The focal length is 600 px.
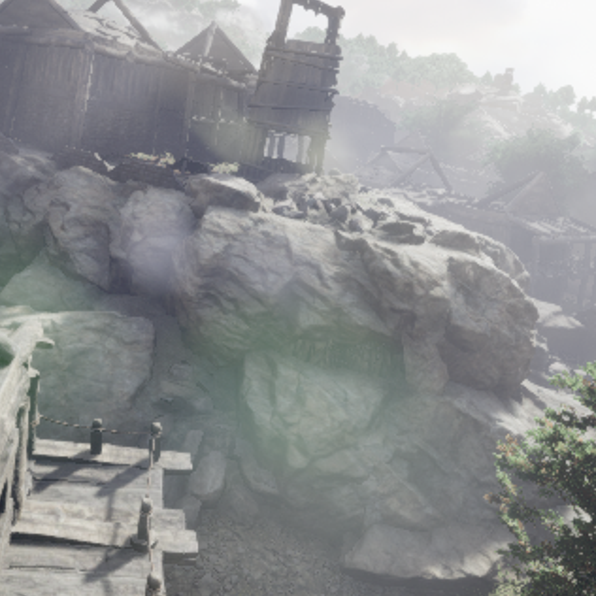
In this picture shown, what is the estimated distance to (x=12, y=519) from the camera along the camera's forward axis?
9.10 metres

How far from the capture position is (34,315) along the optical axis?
16.3m

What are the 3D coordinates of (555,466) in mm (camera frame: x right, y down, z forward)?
(3868, 2440, 10119)

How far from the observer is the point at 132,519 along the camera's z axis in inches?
433

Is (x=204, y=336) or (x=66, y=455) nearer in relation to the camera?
(x=66, y=455)

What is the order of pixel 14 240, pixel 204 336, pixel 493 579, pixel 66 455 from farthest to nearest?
pixel 14 240 → pixel 204 336 → pixel 493 579 → pixel 66 455

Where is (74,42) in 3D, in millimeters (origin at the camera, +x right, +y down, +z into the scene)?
(-10421, -11886, 25807)

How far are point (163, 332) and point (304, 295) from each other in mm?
4689

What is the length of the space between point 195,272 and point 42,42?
17.4m

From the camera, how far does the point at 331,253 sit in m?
18.3

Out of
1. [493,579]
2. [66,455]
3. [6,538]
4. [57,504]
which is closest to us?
[6,538]

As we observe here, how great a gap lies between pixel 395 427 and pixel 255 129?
15352mm

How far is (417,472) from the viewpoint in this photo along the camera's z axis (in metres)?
17.0

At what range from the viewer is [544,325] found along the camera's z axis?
109 feet

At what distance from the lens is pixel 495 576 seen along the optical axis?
600 inches

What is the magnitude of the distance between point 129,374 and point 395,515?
7.68m

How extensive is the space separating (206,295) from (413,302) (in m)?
5.93

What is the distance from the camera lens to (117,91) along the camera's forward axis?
27890 mm

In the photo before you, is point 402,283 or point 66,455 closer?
point 66,455

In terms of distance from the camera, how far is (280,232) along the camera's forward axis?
60.2 ft

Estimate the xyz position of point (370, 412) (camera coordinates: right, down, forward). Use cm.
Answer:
(183, 281, 1675)

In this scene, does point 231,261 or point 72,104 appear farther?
point 72,104

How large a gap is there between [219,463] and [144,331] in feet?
14.8
